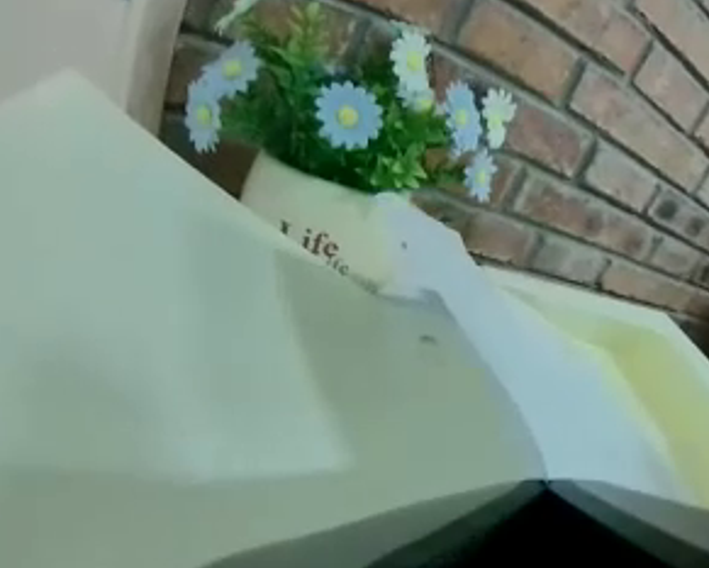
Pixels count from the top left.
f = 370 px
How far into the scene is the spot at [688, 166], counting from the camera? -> Approx. 11.9 inches
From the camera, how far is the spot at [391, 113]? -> Approx. 8.0 inches
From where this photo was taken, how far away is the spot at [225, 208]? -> Approx. 8.7 inches
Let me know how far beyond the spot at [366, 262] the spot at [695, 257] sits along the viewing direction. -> Approx. 4.6 inches
